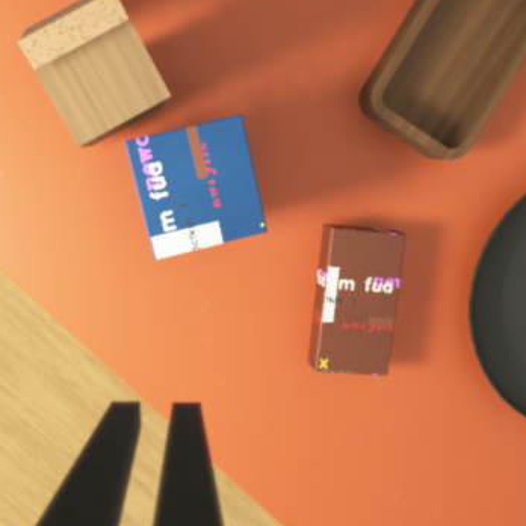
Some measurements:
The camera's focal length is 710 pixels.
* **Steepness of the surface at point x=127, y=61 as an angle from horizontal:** 0 deg
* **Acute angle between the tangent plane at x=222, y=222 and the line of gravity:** 90 deg
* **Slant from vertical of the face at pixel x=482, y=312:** 66 deg
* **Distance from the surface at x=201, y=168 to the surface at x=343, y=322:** 14.8 cm
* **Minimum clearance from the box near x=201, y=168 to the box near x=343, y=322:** 5.1 cm
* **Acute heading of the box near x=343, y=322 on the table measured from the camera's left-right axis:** 84 deg
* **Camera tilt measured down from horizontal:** 76 deg
